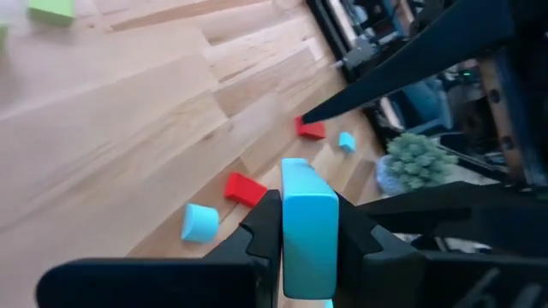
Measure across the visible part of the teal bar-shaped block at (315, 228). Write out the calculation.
Actual size ≈ 1.5 cm
Endpoints: (282, 228), (338, 228)
Apparent size = 338 − 282 = 56 px
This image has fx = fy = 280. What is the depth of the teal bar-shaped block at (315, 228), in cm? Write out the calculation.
Distance from the camera = focal length × actual size ÷ apparent size = 280 × 1.5 ÷ 56 = 7.5 cm
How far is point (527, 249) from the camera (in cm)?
13.3
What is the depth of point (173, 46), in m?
0.32
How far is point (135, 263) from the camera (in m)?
0.04
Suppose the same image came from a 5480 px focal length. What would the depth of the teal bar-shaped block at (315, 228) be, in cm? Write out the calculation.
Distance from the camera = focal length × actual size ÷ apparent size = 5480 × 1.5 ÷ 56 = 146.8 cm
